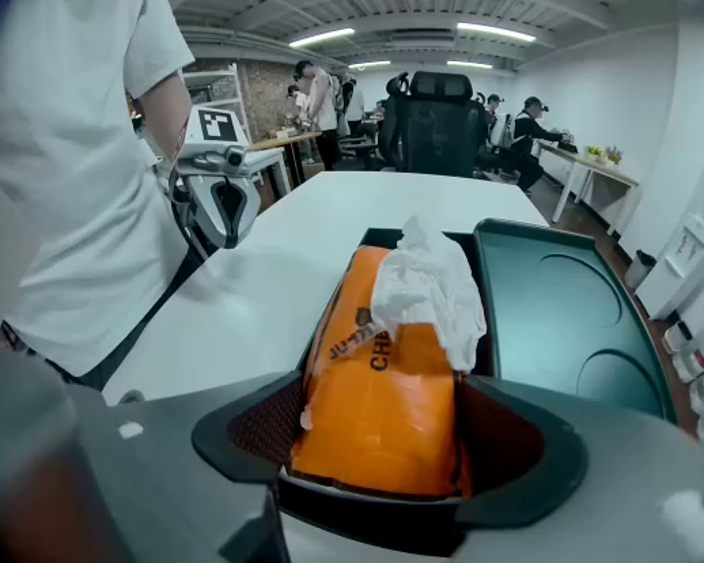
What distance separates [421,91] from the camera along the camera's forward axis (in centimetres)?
85.7

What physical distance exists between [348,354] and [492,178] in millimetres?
1160

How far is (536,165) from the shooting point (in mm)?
1668

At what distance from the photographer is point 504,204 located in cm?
36.4

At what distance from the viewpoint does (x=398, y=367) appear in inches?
3.31

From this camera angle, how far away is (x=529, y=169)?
1751mm

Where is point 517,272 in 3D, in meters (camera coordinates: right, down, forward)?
(0.130, -0.007, 0.132)

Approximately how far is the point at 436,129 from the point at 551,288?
125.7 centimetres

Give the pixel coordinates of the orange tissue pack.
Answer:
[382,396]

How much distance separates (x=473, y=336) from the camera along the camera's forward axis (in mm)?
78

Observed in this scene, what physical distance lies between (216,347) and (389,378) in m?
0.214

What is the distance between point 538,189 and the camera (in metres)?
2.306

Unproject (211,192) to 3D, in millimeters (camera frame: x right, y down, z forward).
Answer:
(-173, -106, 216)

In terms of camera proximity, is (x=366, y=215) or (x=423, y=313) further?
(x=366, y=215)

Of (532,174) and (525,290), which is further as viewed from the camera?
(532,174)

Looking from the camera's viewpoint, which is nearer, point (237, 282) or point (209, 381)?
point (209, 381)

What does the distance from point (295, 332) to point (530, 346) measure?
0.681 ft

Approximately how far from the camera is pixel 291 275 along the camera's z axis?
0.283 meters
